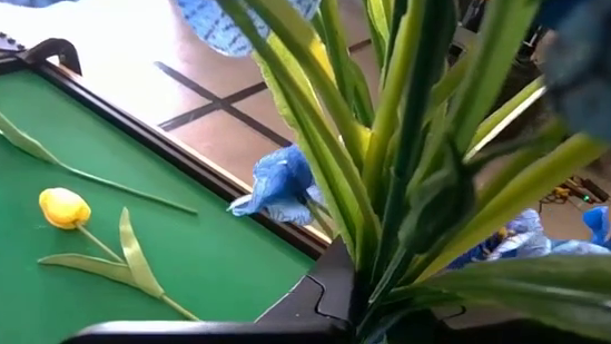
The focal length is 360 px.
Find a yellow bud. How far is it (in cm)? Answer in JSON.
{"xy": [66, 208], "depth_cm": 35.4}
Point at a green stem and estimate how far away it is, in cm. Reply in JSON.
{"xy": [76, 172], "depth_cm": 42.1}
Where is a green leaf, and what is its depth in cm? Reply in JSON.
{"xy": [145, 279], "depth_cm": 34.9}
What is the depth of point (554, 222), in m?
2.104
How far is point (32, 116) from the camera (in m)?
0.462
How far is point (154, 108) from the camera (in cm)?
183.2
